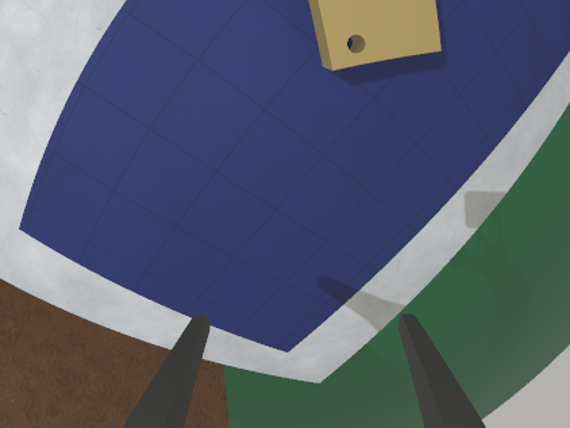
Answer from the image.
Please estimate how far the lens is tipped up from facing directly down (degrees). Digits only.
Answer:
33
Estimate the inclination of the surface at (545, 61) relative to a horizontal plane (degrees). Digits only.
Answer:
0
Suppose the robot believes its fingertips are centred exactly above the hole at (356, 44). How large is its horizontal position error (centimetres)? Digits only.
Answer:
11
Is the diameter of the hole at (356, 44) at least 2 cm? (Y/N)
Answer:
N
